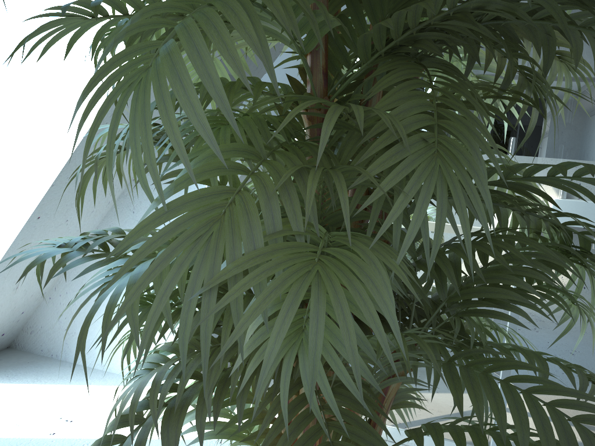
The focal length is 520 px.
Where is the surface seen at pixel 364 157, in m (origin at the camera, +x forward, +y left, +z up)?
(0.44, -0.06, 0.06)

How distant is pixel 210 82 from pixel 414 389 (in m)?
0.49

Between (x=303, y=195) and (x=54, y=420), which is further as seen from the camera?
(x=54, y=420)

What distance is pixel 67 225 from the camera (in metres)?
2.09

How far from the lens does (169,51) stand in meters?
0.38

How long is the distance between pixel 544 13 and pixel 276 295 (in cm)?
50

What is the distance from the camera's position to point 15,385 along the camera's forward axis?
215 cm

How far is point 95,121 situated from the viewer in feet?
1.32

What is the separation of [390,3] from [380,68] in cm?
10

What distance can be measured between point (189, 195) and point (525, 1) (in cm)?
169

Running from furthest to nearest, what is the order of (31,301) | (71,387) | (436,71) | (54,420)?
(31,301), (71,387), (54,420), (436,71)

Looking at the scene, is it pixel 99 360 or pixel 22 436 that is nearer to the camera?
pixel 22 436

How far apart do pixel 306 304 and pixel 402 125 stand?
33cm

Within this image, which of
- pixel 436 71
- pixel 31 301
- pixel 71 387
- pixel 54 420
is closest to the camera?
pixel 436 71

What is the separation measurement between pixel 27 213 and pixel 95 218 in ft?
1.27

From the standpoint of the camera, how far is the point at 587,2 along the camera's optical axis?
62 cm

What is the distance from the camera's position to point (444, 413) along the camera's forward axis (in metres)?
1.89

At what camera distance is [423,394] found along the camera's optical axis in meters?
1.90

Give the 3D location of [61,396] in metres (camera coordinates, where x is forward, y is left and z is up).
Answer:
(2.09, 0.96, -0.70)

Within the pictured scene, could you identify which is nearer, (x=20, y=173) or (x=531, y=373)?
(x=20, y=173)

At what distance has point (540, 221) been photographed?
0.78m

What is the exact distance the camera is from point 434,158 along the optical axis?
0.44 m

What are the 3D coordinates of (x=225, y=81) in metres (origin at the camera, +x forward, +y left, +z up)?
(0.60, 0.08, 0.17)
